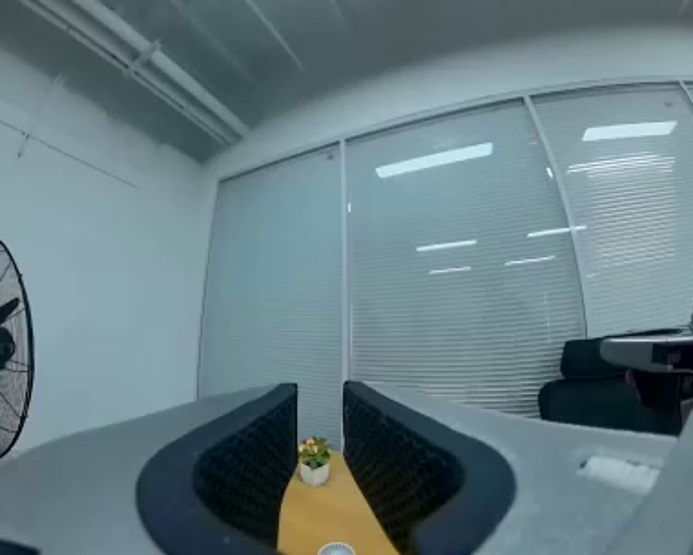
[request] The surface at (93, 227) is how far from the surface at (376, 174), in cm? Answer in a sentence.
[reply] The surface at (93, 227) lies at a distance from the surface at (376, 174) of about 183 centimetres.
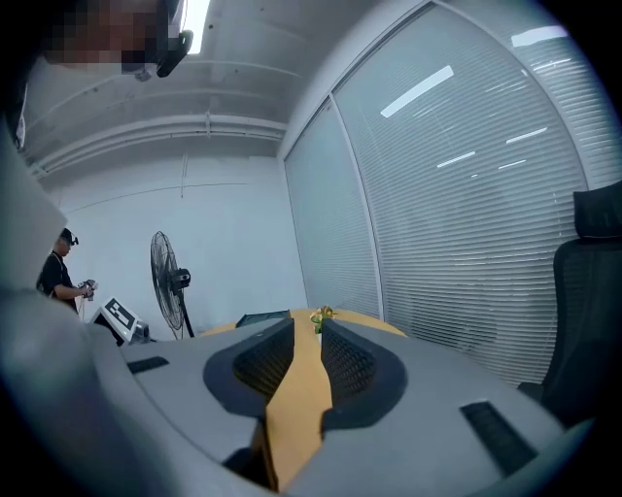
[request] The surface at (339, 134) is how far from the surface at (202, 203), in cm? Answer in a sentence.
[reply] The surface at (339, 134) lies at a distance from the surface at (202, 203) of about 177 centimetres.
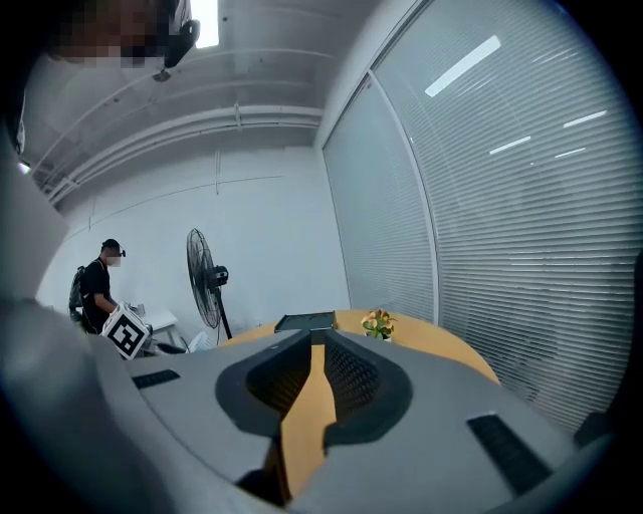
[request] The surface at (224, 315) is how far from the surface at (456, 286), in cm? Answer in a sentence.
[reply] The surface at (224, 315) lies at a distance from the surface at (456, 286) of about 160 centimetres.
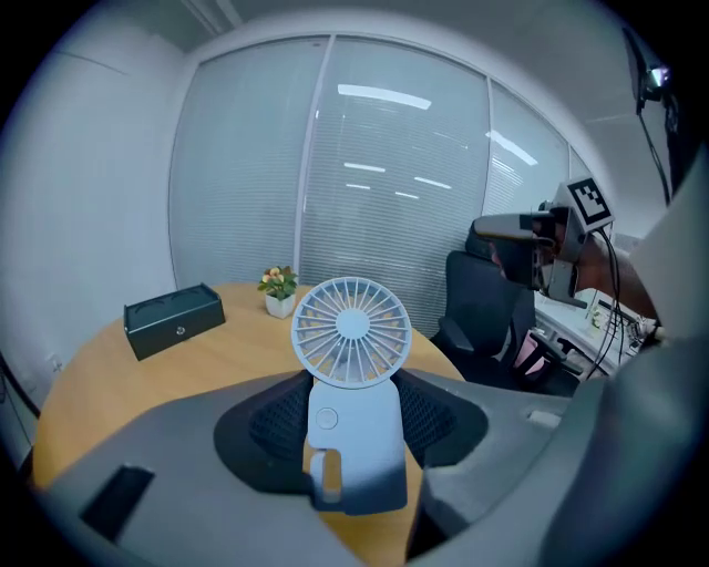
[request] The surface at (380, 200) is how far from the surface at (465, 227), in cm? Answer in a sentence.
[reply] The surface at (380, 200) lies at a distance from the surface at (465, 227) of about 58 centimetres.
